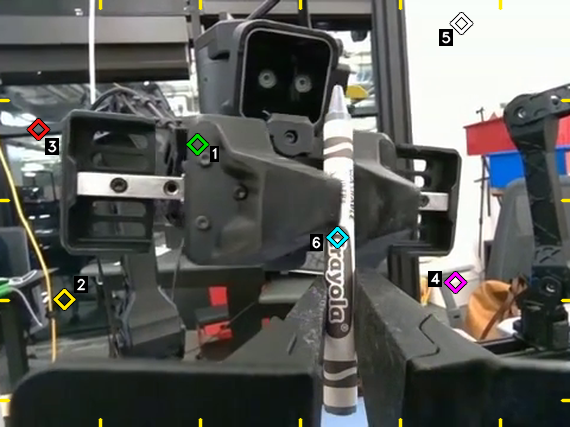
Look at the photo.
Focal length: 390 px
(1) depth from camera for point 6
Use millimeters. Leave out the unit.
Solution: 101
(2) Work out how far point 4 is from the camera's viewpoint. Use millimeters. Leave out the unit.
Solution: 1534
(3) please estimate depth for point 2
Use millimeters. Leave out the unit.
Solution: 3112
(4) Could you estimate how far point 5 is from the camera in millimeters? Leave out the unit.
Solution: 2781
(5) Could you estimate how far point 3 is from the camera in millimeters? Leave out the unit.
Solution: 2959
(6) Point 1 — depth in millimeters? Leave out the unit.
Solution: 147
